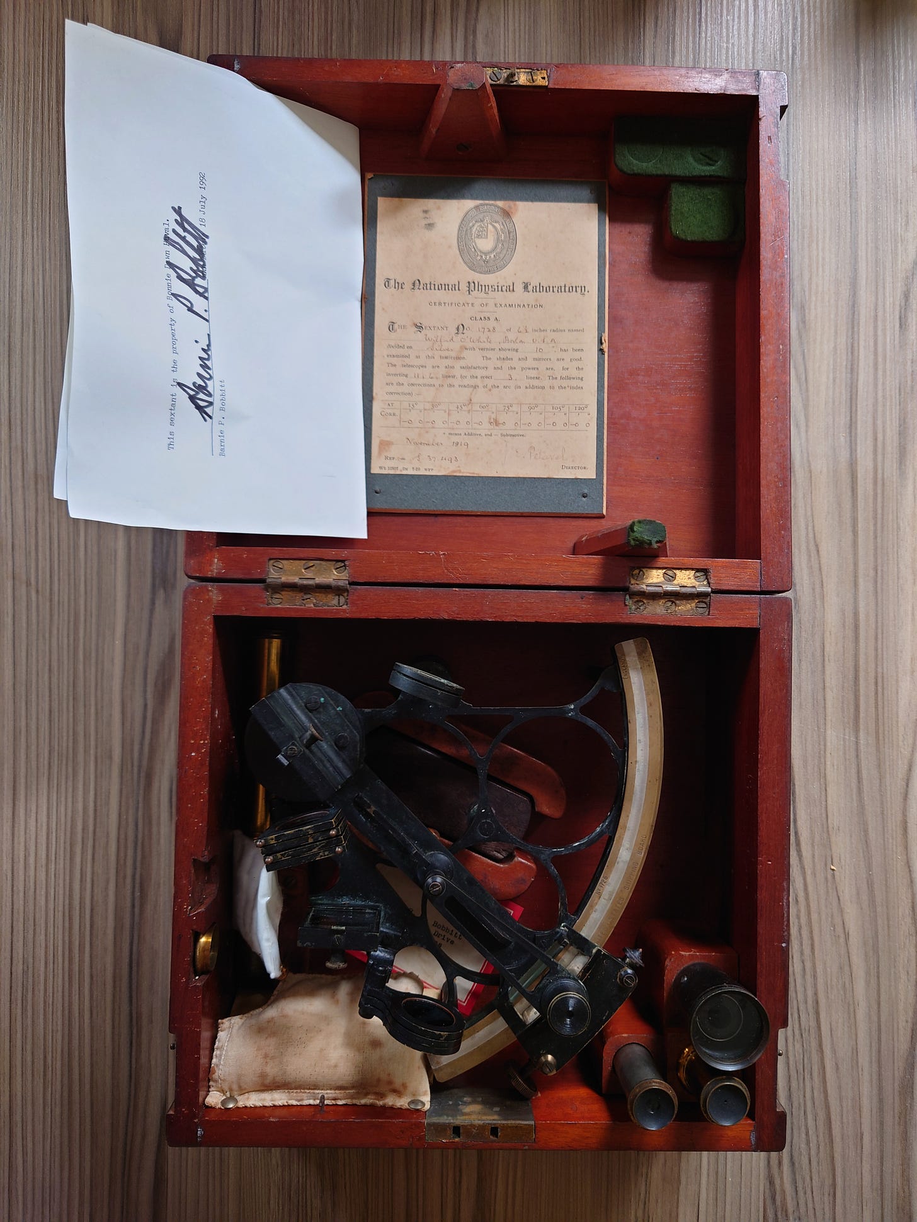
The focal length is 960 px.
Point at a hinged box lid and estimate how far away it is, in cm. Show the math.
Location: (650, 335)
Opposite edges: (562, 66), (631, 594)
Span in the image = sqrt((631 - 562)^2 + (594 - 66)^2) = 532 px
Real span: about 25.9 cm
Distance = focal length * real span / span in the image = 960 * 25.9 / 532 = 46.7 cm
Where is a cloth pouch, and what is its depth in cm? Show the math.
Location: (315, 1050)
Opposite edges: (215, 1050), (421, 1052)
Span in the image = sqrt((421 - 215)^2 + (1052 - 1050)^2) = 206 px
Real span: about 9.3 cm
Distance = focal length * real span / span in the image = 960 * 9.3 / 206 = 43.3 cm
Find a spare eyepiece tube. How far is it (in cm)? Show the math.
Location: (722, 1017)
Opposite edges: (688, 964), (752, 1063)
Span in the image = sqrt((752 - 688)^2 + (1063 - 964)^2) = 118 px
Real span: about 4.9 cm
Distance = focal length * real span / span in the image = 960 * 4.9 / 118 = 39.9 cm
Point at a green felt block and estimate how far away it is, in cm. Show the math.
Location: (679, 148)
Opposite edges: (615, 142), (744, 155)
Span in the image = sqrt((744 - 615)^2 + (155 - 142)^2) = 130 px
Real span: about 6.2 cm
Distance = focal length * real span / span in the image = 960 * 6.2 / 130 = 45.8 cm
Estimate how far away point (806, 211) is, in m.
0.53
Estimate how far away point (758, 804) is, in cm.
42.6
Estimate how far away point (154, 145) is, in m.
0.43
